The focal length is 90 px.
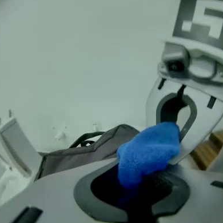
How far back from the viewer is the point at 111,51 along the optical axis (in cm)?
50.0

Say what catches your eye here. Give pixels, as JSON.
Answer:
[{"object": "cloth", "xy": [148, 150]}]

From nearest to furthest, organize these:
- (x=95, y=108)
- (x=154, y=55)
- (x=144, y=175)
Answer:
(x=144, y=175) → (x=154, y=55) → (x=95, y=108)

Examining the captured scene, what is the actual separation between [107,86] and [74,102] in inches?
11.16

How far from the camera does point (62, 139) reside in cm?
79.9

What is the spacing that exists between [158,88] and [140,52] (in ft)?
1.734

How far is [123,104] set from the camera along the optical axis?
2.046 ft

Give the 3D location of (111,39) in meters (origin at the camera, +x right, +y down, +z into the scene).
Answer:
(-0.020, -0.457, 0.469)

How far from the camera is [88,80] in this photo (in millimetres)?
588

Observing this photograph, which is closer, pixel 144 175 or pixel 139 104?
pixel 144 175

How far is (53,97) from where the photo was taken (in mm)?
654

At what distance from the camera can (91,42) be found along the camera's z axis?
485 mm

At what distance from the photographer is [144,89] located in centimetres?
57.2

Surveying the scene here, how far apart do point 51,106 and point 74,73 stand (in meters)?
0.345

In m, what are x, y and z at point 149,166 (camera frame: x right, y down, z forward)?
(0.032, 0.050, 0.063)

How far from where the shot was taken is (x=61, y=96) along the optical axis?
645mm

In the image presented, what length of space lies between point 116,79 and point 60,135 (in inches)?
26.86

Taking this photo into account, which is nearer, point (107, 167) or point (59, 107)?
point (107, 167)
